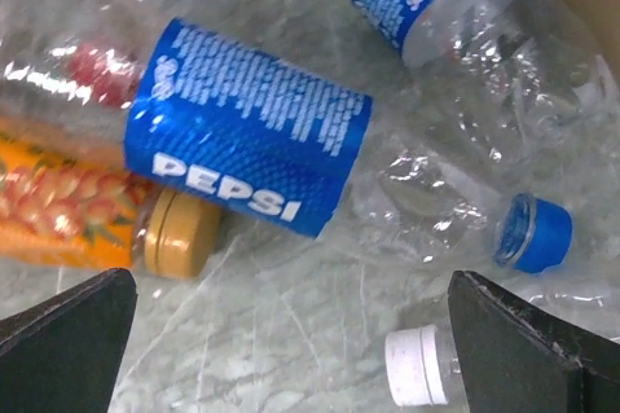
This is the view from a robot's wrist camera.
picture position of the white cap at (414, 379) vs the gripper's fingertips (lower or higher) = lower
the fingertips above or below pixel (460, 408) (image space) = above
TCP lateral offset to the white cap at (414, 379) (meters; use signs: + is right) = 0.045
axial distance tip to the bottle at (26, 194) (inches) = 2.1
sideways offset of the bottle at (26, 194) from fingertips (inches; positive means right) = -3.9
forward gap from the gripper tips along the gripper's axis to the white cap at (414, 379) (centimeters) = 0.8
